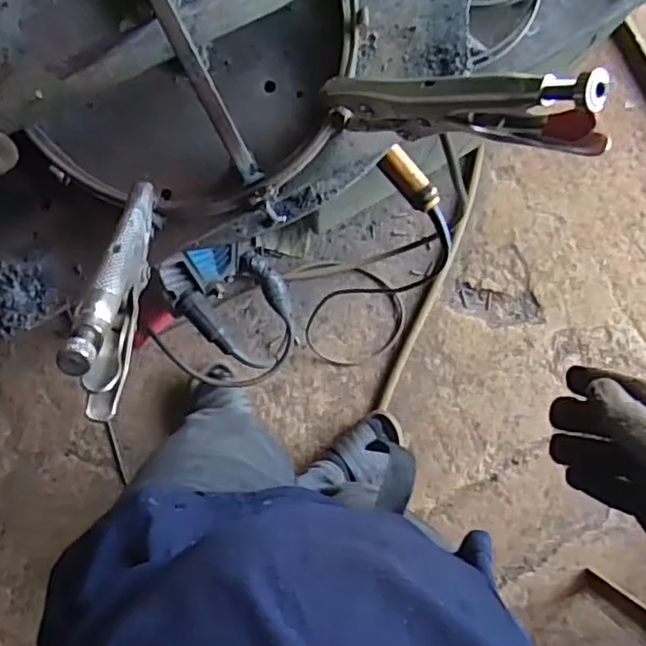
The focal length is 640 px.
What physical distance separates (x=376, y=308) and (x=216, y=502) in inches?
31.42

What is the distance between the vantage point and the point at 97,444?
4.011 ft

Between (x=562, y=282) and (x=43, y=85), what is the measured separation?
1.101 m

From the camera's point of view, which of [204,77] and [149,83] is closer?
[204,77]

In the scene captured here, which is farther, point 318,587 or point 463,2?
point 463,2

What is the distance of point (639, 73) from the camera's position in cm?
127.3

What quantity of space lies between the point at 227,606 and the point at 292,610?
0.029m

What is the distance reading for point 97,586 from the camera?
0.426m

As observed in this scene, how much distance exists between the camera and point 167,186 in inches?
16.39

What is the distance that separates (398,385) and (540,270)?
36.4cm

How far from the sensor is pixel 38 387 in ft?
4.034

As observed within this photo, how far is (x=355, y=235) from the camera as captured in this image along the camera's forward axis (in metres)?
1.260

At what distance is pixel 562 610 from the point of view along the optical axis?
4.028ft

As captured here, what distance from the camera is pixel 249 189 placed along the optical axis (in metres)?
0.396

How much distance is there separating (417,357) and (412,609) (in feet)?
3.266

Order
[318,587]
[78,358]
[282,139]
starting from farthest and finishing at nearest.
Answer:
[282,139]
[318,587]
[78,358]

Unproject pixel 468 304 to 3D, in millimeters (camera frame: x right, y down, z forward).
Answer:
(288, -37, 1261)

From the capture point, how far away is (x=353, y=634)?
25.1cm

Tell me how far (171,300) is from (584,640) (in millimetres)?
1008

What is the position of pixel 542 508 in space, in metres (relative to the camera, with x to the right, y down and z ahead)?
(0.428, 0.362, 1.245)

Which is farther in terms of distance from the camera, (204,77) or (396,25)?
(396,25)

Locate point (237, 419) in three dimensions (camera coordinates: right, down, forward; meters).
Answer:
(-0.100, 0.112, 0.744)

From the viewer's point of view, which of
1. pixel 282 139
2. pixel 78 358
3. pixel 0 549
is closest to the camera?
pixel 78 358
